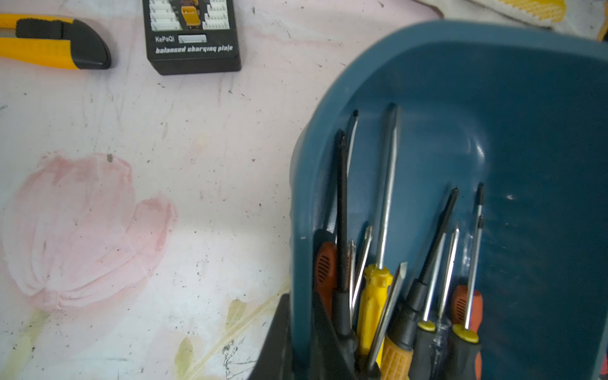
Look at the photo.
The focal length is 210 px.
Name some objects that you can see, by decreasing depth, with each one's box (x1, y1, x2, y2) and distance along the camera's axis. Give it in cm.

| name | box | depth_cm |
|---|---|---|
| black charging board | [143, 0, 241, 75] | 16.8 |
| yellow screwdriver | [357, 104, 402, 367] | 13.5 |
| black screwdriver | [332, 131, 357, 371] | 11.2 |

